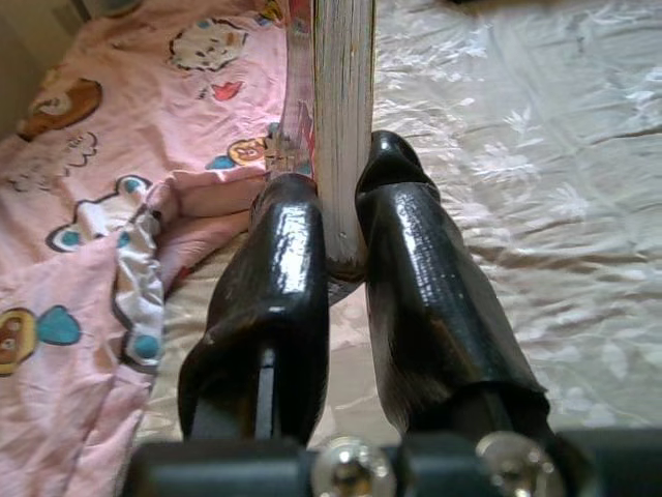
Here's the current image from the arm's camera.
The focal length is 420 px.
checking depth order, the spot at x=106, y=281 or the spot at x=129, y=117 nearer the camera?
Answer: spot at x=106, y=281
Which has the lower depth value, the spot at x=19, y=157 or the spot at x=102, y=461?
Answer: spot at x=102, y=461
Could you estimate how far the spot at x=554, y=334 is from the camera? Answer in metres. Leave out the unit.
Answer: 0.412
Estimate how far from the lens the spot at x=565, y=338 is. Answer in metres. Leave out the unit.
Answer: 0.408
